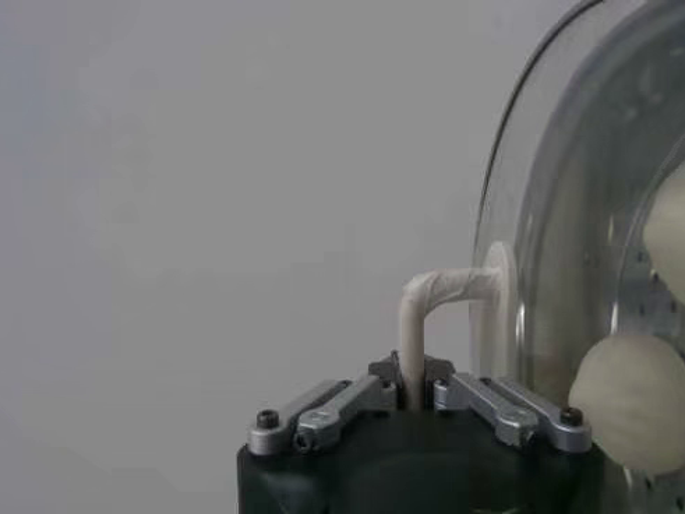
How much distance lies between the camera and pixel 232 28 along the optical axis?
0.500 metres

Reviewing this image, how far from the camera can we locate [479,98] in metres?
0.490

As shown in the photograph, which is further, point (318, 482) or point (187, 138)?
point (187, 138)

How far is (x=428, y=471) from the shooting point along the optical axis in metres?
0.133

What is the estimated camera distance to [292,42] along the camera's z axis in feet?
1.642

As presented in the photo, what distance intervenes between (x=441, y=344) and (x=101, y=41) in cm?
47.6

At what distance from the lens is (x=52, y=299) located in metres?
0.501

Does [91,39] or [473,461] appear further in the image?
[91,39]

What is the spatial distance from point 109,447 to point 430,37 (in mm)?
558

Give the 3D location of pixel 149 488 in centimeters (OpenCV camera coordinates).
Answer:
(-20.4, 24.5, 50.3)

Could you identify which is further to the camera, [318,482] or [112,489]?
[112,489]

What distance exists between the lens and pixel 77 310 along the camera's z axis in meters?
0.501

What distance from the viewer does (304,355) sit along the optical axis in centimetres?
50.1

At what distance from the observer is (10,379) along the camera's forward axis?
0.501 meters

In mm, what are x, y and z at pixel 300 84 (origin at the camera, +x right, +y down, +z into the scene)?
(-44, -186, 501)

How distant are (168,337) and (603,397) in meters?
0.421

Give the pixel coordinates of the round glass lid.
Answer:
(547, 182)

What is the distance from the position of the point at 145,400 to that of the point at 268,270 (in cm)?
18.8
